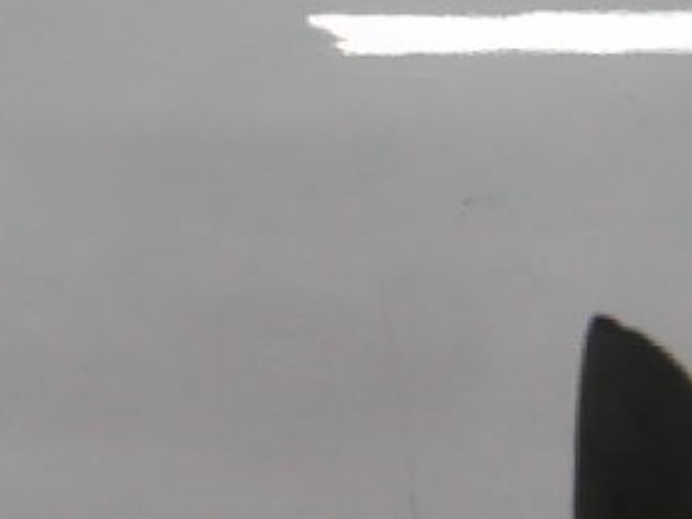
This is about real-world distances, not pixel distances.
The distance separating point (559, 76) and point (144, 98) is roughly 12.7cm.
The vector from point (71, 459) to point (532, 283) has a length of 15.3cm.
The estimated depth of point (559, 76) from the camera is 36.0cm.
